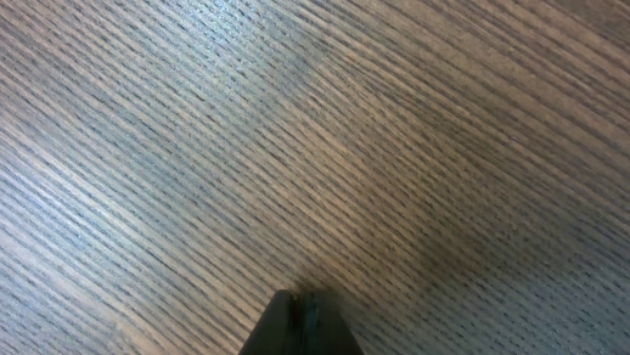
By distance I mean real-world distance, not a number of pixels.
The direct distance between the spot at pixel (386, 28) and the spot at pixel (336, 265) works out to 2.3in.
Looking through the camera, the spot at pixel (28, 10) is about 3.8in away.
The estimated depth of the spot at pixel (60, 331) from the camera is 4.3in.
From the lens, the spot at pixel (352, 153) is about 3.7in away.
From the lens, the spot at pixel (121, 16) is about 3.7in away.
